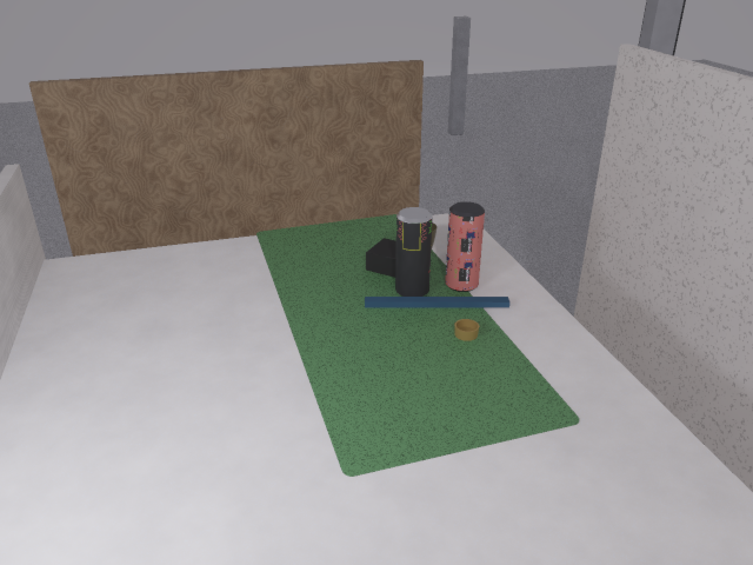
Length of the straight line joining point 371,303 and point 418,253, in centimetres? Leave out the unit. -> 10.2
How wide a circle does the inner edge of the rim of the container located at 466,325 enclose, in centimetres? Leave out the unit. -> 3.0
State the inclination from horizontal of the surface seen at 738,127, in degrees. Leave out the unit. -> 90
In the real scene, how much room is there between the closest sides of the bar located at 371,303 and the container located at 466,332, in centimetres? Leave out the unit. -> 5.5
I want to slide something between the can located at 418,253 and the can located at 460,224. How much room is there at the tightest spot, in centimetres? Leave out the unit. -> 3.0
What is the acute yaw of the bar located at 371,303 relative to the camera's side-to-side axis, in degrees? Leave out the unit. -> 0
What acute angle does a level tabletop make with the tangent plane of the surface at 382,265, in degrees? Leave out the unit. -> 90
